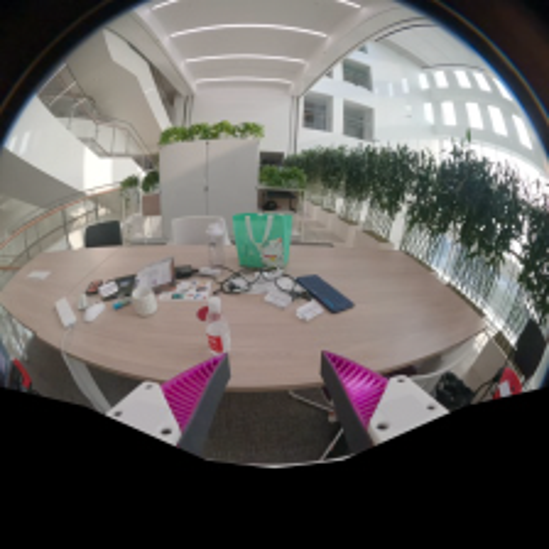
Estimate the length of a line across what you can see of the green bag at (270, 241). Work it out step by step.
Real size ≈ 24.9 cm
Edges: (236, 241), (290, 241)
Size in the image = 290 - 236 = 54 px
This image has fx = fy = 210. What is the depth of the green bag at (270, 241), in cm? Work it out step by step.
Distance = focal length · real size / size in the image = 210 · 24.9 / 54 = 96.8 cm
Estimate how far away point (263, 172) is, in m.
3.026
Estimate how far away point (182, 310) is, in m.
0.696
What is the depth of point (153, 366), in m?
0.457
